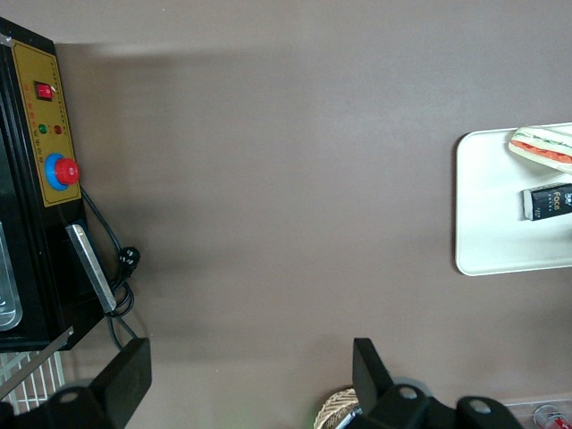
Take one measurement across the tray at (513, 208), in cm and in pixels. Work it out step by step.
Physical size ≈ 25.5 cm
Endpoints: (513, 129), (513, 271)
Size in the image = 271 - 129 = 142 px
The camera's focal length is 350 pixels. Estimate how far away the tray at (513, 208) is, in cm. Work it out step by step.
Depth = focal length * physical size / size in the image = 350 * 25.5 / 142 = 62.9 cm
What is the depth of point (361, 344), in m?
0.127
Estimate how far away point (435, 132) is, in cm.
58.4
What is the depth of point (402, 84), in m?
0.568
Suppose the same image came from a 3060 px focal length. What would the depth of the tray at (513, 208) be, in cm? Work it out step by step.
Depth = focal length * physical size / size in the image = 3060 * 25.5 / 142 = 549.5 cm
